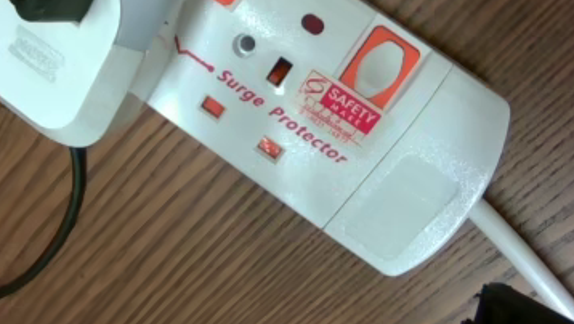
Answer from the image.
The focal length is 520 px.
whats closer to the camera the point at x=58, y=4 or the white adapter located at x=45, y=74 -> the point at x=58, y=4
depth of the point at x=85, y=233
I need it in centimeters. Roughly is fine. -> 22 centimeters
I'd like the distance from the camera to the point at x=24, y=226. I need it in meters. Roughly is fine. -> 0.22 meters
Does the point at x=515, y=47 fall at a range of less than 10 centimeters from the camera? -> no
